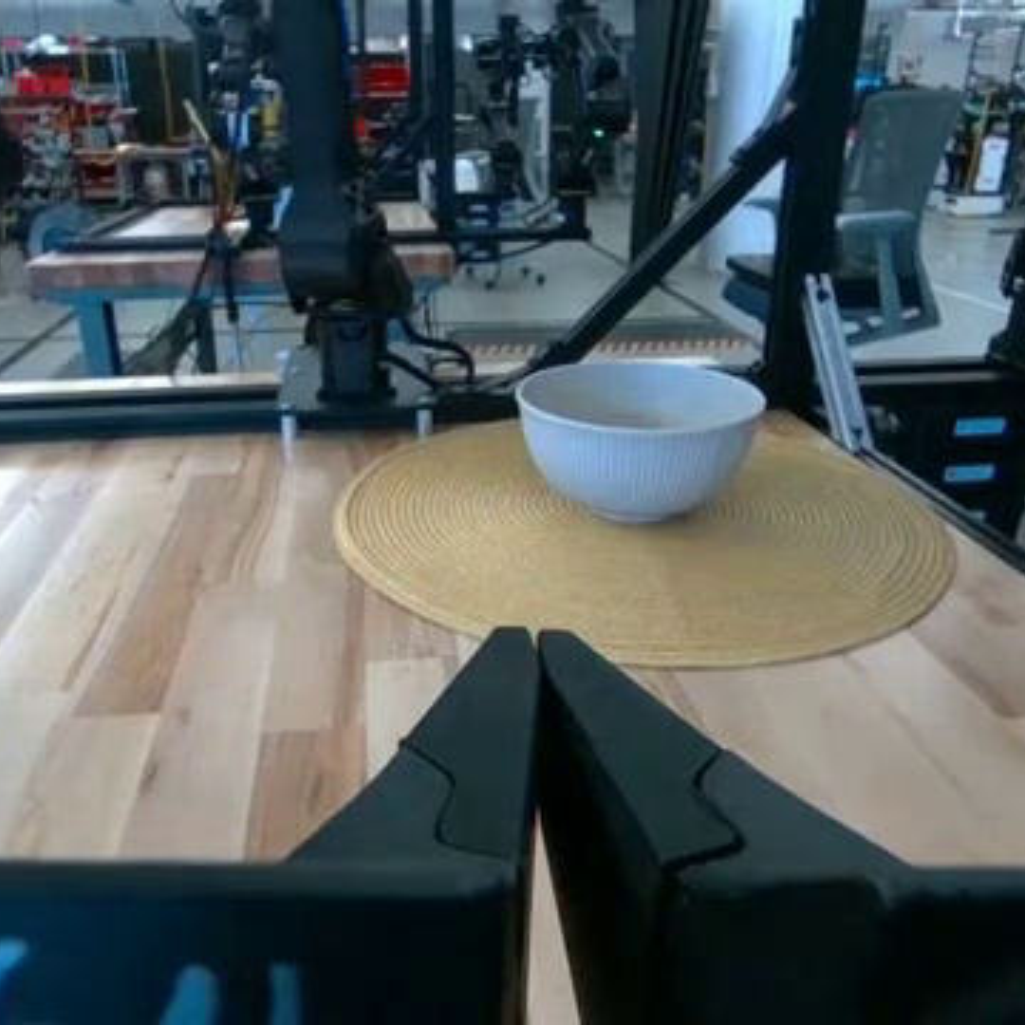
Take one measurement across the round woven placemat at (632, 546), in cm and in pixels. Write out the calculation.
True span ≈ 36.1 cm
Endpoints: (336, 531), (953, 564)
Span in pixels = √((953 - 336)² + (564 - 531)²) = 618 px
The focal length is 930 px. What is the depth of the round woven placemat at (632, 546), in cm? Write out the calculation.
Depth = focal length × true span / span in pixels = 930 × 36.1 / 618 = 54.3 cm
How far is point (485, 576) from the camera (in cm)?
51.6
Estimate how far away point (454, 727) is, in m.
0.08
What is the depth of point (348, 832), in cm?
6.1
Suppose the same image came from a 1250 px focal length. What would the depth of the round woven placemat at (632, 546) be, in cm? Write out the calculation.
Depth = focal length × true span / span in pixels = 1250 × 36.1 / 618 = 73.0 cm
